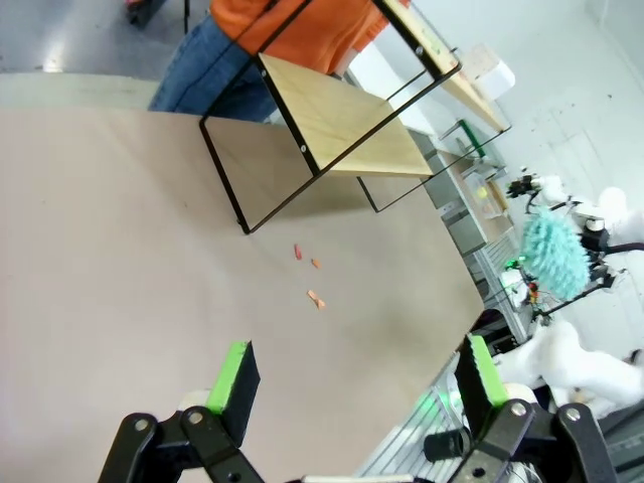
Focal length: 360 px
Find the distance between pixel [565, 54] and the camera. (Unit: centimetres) About 243.4 centimetres
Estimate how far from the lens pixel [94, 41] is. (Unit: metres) About 1.330 metres
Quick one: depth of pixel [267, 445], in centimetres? About 39.6 centimetres
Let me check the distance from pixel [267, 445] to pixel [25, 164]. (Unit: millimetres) About 447 millimetres
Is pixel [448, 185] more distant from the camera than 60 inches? Yep
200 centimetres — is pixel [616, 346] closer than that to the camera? Nope
